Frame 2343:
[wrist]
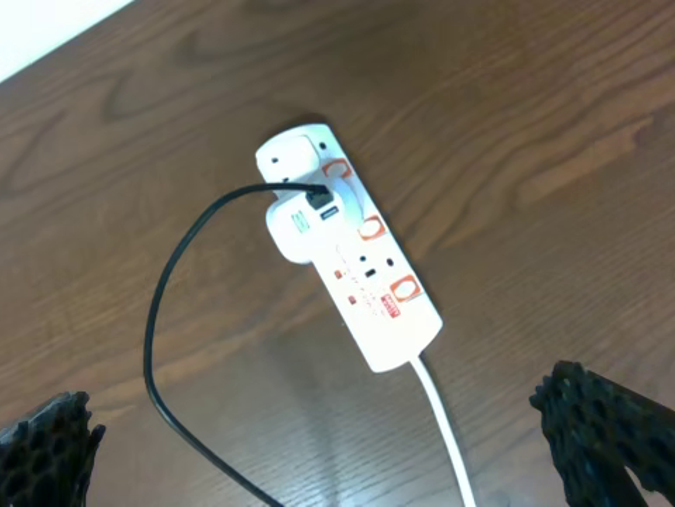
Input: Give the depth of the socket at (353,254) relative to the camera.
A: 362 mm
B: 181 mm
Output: A: 362 mm
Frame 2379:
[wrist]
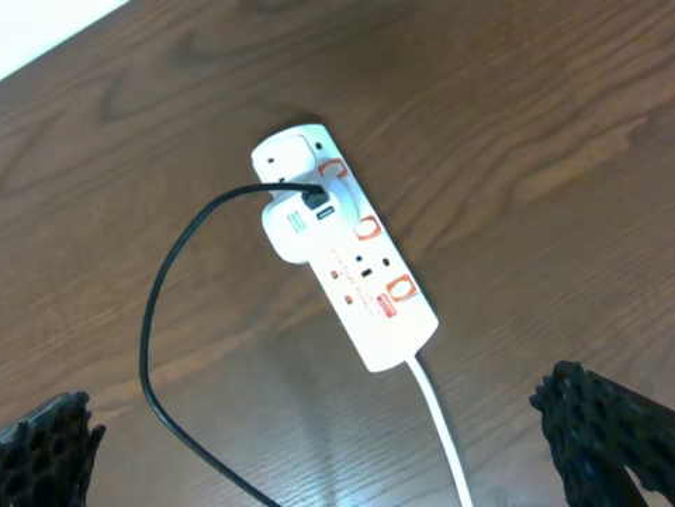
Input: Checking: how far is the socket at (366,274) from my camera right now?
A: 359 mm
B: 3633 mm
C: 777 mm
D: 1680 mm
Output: A: 359 mm
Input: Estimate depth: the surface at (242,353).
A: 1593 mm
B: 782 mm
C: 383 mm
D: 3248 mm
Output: C: 383 mm
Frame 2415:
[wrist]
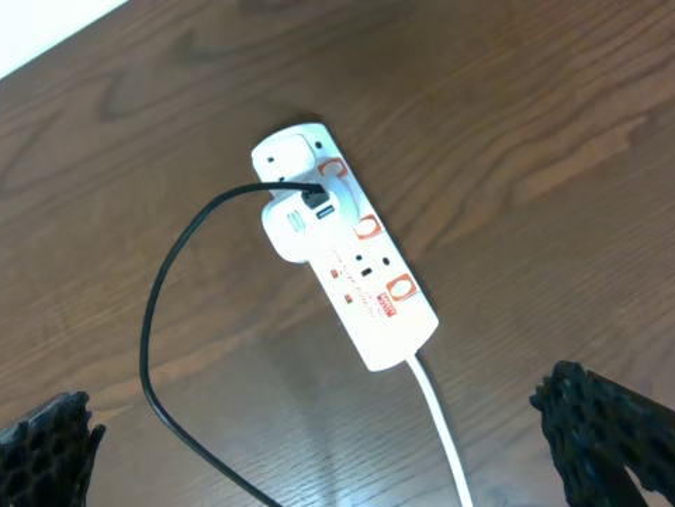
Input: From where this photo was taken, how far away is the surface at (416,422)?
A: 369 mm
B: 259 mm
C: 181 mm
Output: A: 369 mm
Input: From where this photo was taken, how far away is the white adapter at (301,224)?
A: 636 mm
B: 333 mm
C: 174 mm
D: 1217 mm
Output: B: 333 mm
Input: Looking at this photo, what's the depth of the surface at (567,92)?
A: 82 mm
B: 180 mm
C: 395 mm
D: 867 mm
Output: C: 395 mm
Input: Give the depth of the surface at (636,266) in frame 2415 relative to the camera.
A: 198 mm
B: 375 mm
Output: B: 375 mm
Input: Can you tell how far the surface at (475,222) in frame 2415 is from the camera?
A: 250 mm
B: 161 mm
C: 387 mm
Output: C: 387 mm
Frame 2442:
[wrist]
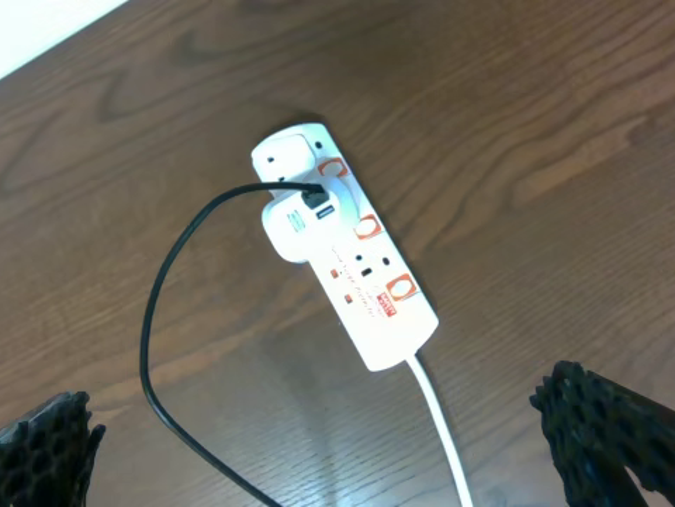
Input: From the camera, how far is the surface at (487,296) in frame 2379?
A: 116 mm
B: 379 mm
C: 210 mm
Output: B: 379 mm
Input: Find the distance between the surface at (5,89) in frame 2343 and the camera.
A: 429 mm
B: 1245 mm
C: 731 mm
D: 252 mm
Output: A: 429 mm
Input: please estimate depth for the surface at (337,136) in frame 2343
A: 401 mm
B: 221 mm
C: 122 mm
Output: A: 401 mm
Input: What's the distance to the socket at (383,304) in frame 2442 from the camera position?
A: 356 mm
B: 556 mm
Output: A: 356 mm
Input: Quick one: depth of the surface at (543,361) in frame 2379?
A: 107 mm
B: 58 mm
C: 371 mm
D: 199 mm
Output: C: 371 mm
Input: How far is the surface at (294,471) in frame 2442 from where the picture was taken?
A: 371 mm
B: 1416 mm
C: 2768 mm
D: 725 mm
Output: A: 371 mm
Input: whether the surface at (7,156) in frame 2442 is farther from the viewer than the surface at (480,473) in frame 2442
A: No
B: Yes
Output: B: Yes
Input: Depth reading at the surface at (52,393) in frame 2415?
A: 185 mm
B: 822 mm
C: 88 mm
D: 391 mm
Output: D: 391 mm
